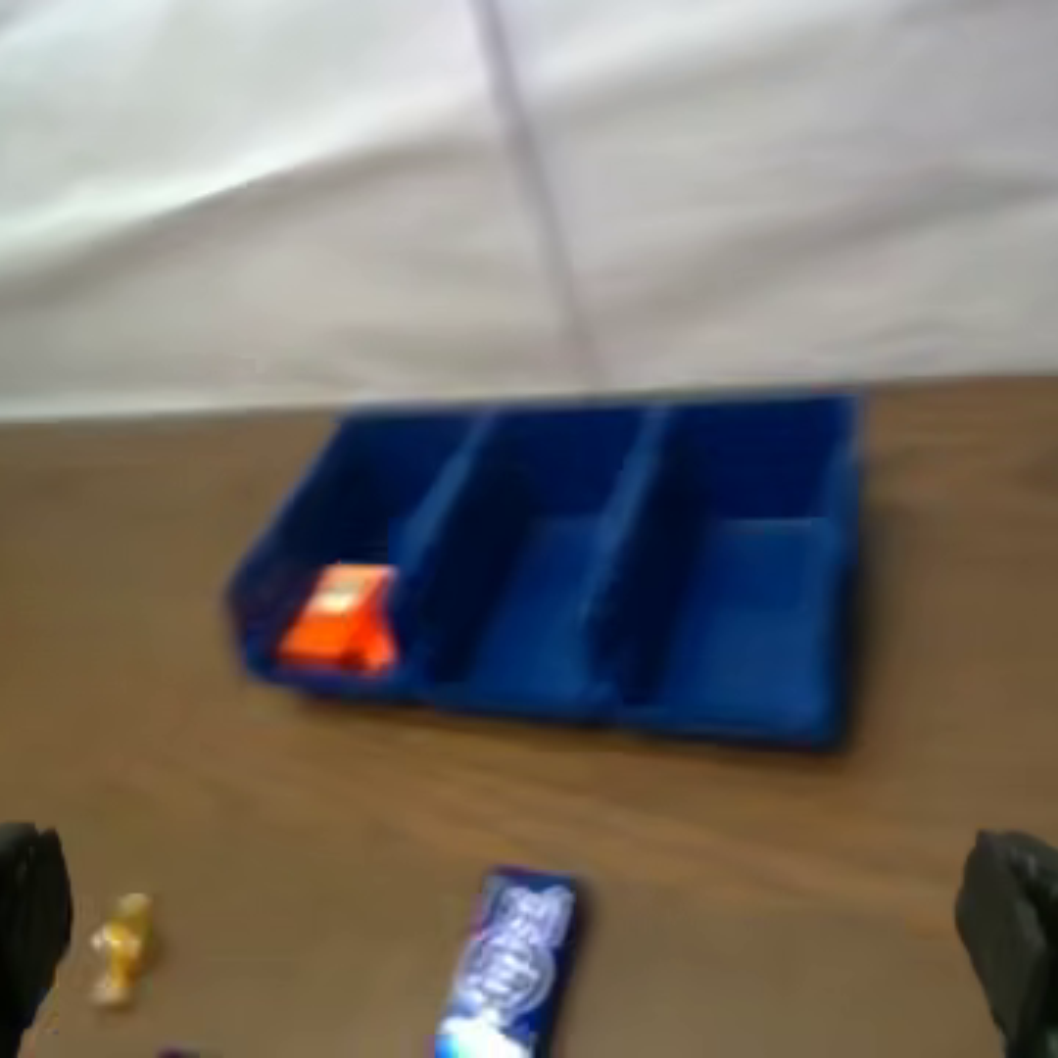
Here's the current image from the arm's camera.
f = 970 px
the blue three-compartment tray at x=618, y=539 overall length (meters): 0.300
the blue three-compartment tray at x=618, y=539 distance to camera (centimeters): 43.2
